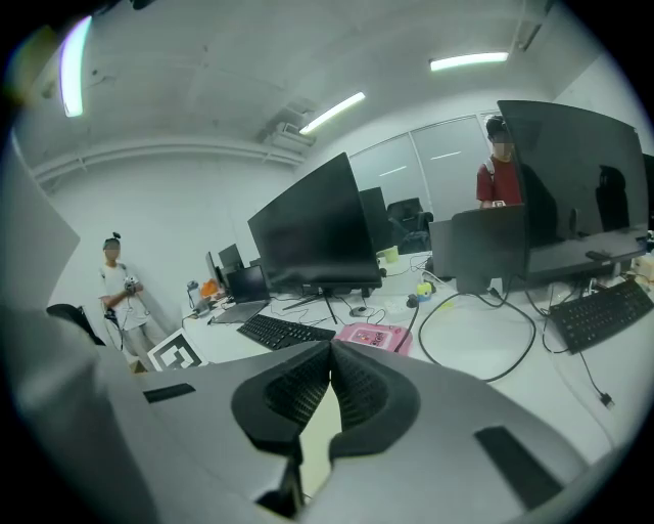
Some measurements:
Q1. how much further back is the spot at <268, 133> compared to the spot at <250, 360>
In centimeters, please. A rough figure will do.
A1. 263 cm

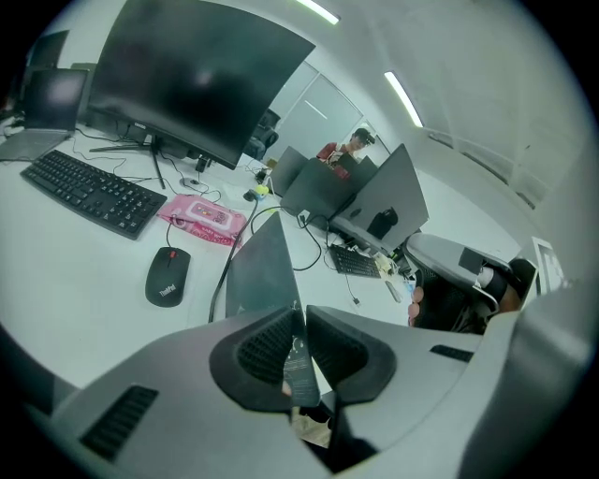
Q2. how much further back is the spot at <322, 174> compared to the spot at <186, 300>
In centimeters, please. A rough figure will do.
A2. 35 cm

